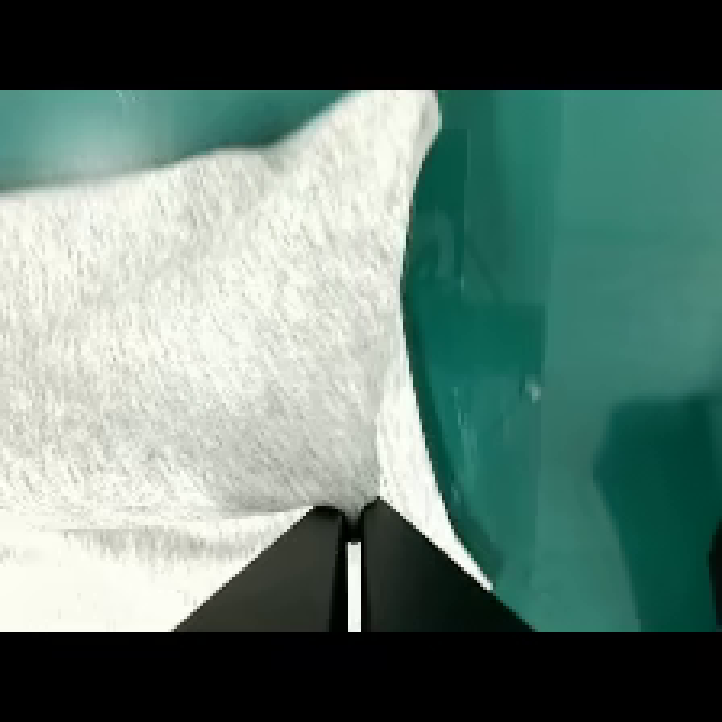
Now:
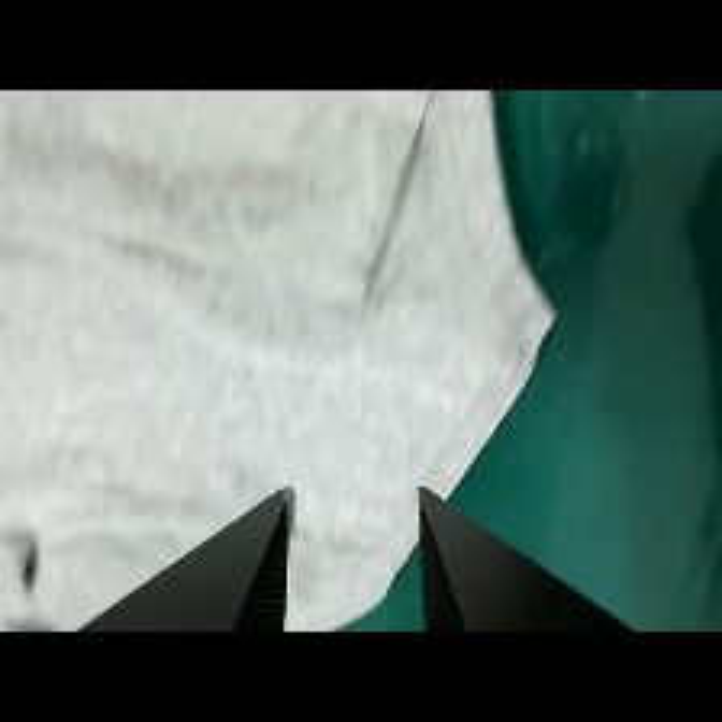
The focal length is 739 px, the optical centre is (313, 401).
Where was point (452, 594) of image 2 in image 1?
on the gripper
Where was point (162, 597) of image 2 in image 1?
on the gripper
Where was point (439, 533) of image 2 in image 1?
on the gripper
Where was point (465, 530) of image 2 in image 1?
on the gripper
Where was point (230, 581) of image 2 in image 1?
on the gripper
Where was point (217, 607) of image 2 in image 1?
on the gripper
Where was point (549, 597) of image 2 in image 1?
on the gripper
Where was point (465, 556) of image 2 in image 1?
on the gripper
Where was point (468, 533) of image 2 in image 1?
on the gripper
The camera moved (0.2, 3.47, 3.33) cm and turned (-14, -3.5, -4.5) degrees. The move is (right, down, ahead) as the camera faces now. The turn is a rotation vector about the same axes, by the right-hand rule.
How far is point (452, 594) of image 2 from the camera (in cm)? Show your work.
Same point in image 1: it moves with the camera, so can't triangulate
Depth: about 14.2 cm
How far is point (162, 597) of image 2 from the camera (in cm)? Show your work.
Same point in image 1: it moves with the camera, so can't triangulate
Depth: about 11.2 cm
